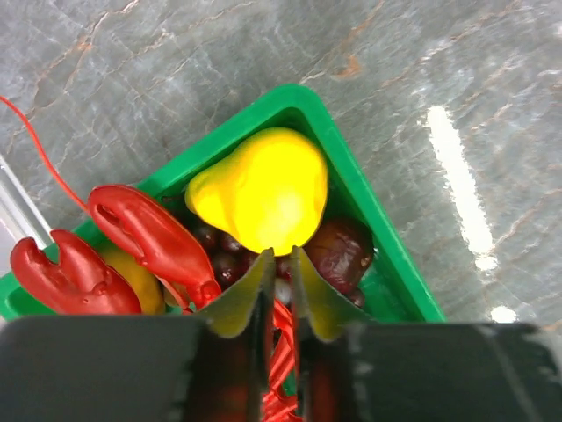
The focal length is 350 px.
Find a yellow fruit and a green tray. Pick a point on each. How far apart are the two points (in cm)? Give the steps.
Yellow fruit: at (264, 193), depth ≈ 18.6 cm
Green tray: at (295, 101), depth ≈ 17.9 cm
Gap in the image plane ≈ 5.1 cm
Depth gap = 18.6 - 17.9 = 0.7 cm
Total distance = √(gap in the image plane² + depth gap²) = √(5.1² + 0.7²) = 5.1 cm
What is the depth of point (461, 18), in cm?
22.1
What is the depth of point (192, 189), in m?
0.205
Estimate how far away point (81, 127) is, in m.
0.249
